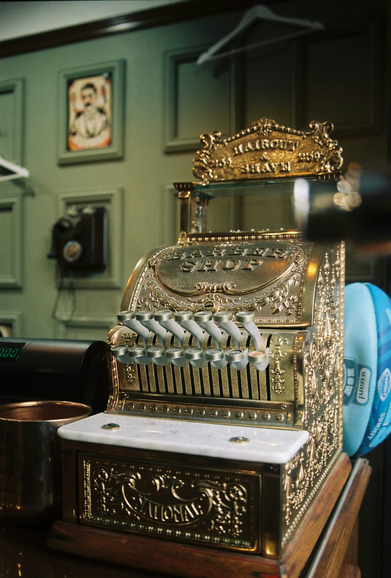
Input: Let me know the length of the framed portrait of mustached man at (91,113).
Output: 0.33 m
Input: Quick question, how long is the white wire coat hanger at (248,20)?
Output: 0.38 m
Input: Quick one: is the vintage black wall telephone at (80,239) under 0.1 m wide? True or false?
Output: false
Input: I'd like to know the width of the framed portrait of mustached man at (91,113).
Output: 0.21 m
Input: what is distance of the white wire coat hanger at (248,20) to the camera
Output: 2.34 m
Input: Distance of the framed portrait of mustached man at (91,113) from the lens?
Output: 2.65 m
